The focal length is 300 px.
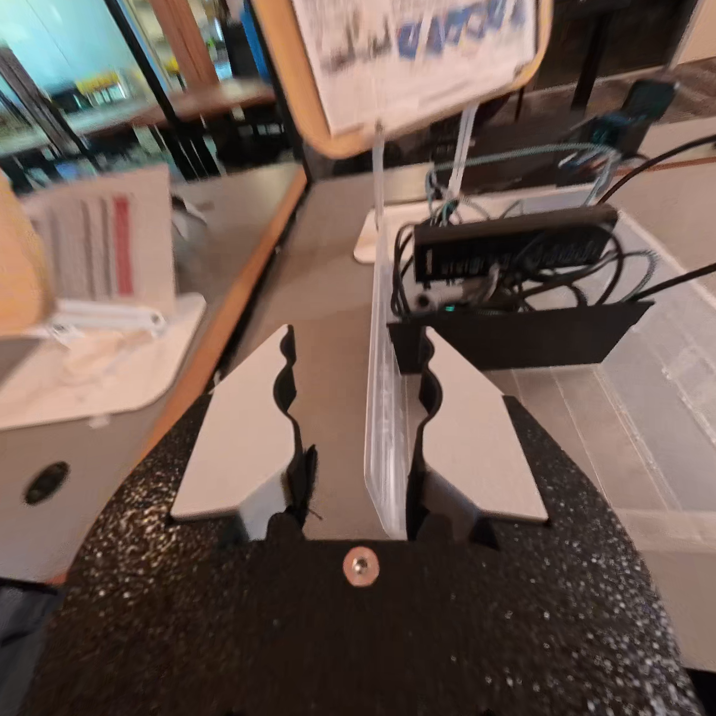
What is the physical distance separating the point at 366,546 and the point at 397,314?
23.4 centimetres

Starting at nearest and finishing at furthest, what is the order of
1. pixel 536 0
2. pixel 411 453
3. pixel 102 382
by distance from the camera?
pixel 411 453 → pixel 102 382 → pixel 536 0

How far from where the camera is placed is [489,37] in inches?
13.20

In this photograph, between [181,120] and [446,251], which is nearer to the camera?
[446,251]

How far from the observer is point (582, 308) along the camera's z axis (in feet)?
0.728

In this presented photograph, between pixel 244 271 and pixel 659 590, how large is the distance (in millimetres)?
488

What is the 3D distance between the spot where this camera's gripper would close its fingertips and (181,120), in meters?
2.047

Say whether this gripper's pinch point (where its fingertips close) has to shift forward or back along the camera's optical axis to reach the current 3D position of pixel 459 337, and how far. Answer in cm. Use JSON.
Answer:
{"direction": "forward", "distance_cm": 10.3}

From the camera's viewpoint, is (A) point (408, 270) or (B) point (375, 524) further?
(A) point (408, 270)

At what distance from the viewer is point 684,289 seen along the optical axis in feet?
0.687

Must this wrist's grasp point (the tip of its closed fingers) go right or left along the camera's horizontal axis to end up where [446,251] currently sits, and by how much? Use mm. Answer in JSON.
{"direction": "right", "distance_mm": 81}

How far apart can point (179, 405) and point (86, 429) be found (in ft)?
0.281

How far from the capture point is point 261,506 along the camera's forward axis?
6.4 cm

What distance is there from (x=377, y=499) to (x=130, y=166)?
2.386 meters

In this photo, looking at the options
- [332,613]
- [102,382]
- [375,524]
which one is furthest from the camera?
[102,382]

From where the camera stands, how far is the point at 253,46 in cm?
158.0

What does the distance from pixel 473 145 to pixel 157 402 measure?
0.669 metres

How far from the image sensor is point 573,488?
6.6 cm

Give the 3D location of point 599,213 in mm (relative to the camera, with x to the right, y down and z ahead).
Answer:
(191, -115, 238)

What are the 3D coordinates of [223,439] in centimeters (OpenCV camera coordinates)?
(-3.5, 2.1, 7.7)

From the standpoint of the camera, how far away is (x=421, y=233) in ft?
0.903

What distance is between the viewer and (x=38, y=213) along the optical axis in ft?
1.312

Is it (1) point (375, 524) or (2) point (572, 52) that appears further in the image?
(2) point (572, 52)

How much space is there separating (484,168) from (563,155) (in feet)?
0.576

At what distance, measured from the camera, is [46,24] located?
2.964 meters

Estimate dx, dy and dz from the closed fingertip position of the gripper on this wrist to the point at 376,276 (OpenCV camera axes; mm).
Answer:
(16, -58, 118)

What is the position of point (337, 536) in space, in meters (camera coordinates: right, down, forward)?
(-0.016, 0.138, 0.233)
